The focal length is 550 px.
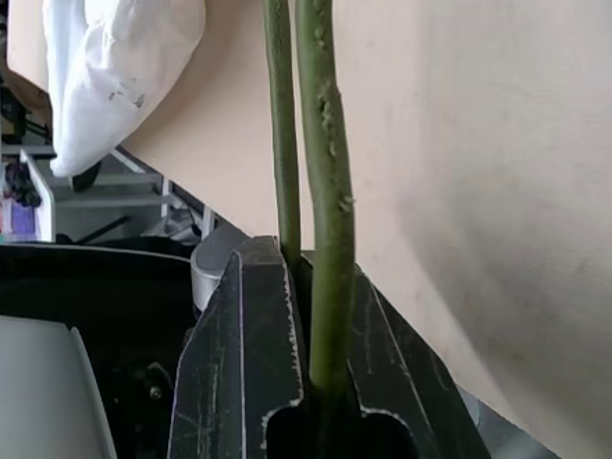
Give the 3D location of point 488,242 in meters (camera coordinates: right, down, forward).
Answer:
(0.039, 0.003, 0.122)

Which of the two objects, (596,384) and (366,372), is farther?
(596,384)

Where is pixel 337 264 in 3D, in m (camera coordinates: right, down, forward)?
(0.003, 0.004, 0.061)

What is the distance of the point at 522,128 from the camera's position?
4.45 inches

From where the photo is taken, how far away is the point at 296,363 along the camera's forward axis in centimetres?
6.2

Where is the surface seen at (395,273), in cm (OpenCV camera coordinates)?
(2.3, 1.1, 14.6)

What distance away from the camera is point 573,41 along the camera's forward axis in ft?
0.339

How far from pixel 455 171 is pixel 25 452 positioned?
0.261m

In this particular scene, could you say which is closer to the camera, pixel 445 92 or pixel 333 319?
pixel 333 319

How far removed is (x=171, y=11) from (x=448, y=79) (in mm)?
111

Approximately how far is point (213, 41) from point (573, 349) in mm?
168

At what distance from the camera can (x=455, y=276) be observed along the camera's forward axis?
0.427 feet

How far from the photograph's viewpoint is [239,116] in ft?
0.677

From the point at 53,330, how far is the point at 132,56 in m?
0.232

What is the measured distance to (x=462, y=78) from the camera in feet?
0.404

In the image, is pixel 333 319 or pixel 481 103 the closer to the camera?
pixel 333 319

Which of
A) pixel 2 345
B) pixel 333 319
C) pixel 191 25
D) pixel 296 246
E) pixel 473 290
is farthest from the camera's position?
pixel 2 345

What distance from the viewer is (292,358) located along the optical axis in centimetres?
6.2

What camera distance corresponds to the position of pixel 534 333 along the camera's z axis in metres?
0.115

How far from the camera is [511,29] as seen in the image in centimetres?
11.3

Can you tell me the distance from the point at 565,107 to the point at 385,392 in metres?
0.072

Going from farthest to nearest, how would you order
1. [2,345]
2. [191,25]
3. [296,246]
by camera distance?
[2,345] > [191,25] > [296,246]

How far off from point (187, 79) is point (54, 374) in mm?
198
